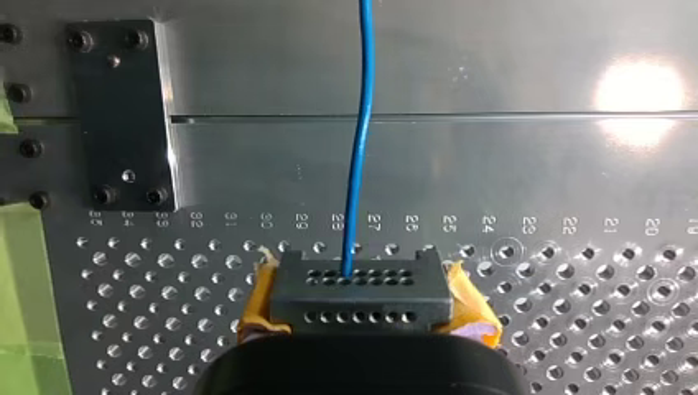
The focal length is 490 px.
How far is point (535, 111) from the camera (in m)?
0.24
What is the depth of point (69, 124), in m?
0.27
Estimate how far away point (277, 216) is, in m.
0.27
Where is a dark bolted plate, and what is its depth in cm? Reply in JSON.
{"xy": [124, 116], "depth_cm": 26.3}
